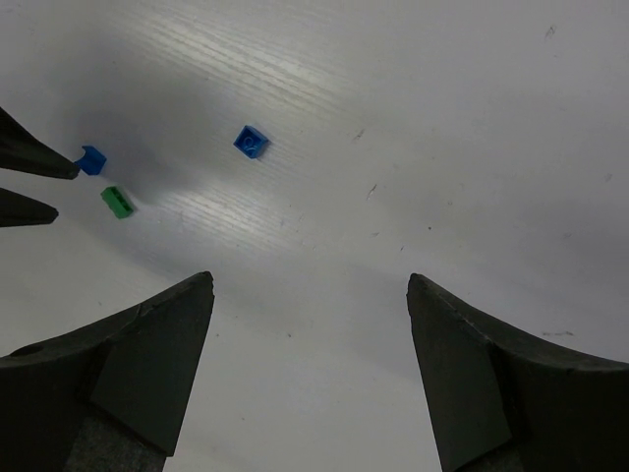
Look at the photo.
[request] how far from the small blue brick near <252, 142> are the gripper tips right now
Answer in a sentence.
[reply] It's 139 mm.
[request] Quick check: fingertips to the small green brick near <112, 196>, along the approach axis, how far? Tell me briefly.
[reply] Around 124 mm to go.
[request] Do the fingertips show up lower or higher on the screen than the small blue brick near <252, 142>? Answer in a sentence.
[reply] In the picture, the fingertips appear lower than the small blue brick near <252, 142>.
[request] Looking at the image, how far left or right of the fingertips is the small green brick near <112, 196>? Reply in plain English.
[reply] 153 mm left to line up with the small green brick near <112, 196>.
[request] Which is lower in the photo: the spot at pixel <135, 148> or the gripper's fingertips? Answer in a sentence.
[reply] The gripper's fingertips are lower in the photo.
